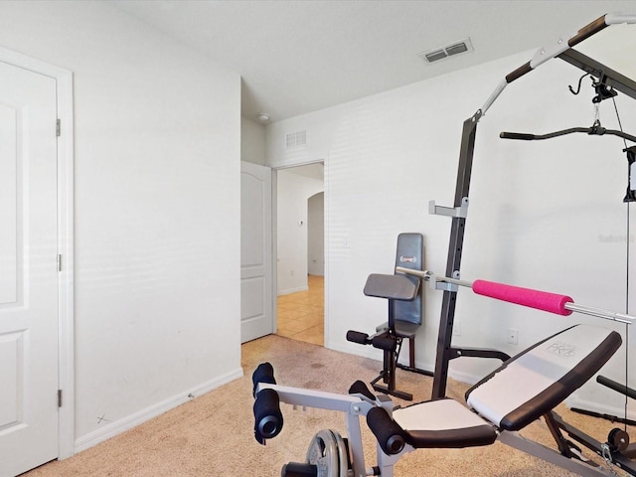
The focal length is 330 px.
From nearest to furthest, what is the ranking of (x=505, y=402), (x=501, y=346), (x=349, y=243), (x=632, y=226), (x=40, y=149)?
(x=505, y=402), (x=40, y=149), (x=632, y=226), (x=501, y=346), (x=349, y=243)

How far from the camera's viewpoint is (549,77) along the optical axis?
2322mm

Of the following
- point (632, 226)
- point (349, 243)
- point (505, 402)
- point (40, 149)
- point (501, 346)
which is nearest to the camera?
point (505, 402)

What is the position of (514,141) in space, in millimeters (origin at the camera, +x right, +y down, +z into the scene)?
(1482, -732, 2457)

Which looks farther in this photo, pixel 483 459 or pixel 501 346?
pixel 501 346

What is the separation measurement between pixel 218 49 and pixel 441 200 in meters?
2.12

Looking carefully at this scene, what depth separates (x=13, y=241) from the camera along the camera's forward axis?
161 cm

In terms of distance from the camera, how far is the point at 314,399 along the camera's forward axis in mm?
1084

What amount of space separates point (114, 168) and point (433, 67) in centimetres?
247

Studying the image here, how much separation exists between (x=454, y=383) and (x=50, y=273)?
287cm

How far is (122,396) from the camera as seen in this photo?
2.02m

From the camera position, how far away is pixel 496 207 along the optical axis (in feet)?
8.32

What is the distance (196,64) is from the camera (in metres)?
2.44

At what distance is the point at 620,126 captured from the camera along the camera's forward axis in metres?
2.08

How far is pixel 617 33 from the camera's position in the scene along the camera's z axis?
6.93ft

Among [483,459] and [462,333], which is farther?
[462,333]

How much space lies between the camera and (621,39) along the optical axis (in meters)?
2.09

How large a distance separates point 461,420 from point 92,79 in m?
2.53

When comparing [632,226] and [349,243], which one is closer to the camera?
[632,226]

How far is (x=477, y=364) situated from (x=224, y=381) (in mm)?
2049

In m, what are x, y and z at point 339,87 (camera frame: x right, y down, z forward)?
(0.20, -1.39, 3.01)

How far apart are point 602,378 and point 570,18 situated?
214cm

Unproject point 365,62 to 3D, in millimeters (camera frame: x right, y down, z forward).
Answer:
(374, -1396, 2574)
